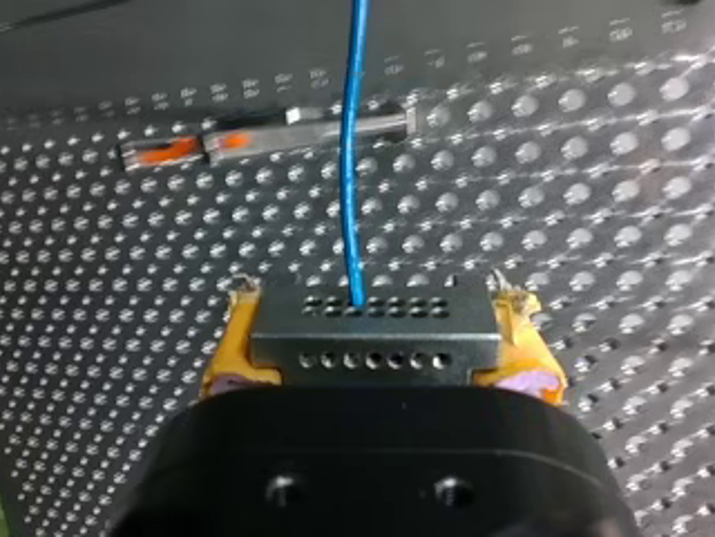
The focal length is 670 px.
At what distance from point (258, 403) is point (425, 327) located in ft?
0.12

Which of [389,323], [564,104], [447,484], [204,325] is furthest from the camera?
[204,325]

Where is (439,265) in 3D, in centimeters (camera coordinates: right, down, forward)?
(4.4, -0.2, 36.1)

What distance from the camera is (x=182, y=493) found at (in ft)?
0.24

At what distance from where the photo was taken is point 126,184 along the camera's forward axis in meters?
0.41

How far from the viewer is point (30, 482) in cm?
52.0

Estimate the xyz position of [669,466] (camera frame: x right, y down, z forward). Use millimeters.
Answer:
(157, 99, 332)

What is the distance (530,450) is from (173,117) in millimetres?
353

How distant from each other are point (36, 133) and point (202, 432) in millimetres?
409

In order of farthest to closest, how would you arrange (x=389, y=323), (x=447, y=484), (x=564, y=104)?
(x=564, y=104)
(x=389, y=323)
(x=447, y=484)

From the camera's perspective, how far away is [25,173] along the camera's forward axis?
44.4cm

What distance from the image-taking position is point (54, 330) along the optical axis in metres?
0.47

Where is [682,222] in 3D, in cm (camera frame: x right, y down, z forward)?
(14.8, -2.1, 30.3)

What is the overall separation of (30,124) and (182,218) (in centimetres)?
12.4

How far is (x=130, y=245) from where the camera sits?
419mm

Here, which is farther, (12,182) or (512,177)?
(12,182)

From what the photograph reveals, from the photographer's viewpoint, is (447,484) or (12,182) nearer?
(447,484)

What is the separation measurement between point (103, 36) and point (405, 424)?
378 mm

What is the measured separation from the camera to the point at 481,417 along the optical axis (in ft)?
0.27

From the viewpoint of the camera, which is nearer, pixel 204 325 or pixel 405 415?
pixel 405 415

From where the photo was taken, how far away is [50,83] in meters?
0.42

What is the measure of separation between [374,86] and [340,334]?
0.850ft

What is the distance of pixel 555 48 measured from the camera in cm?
30.9
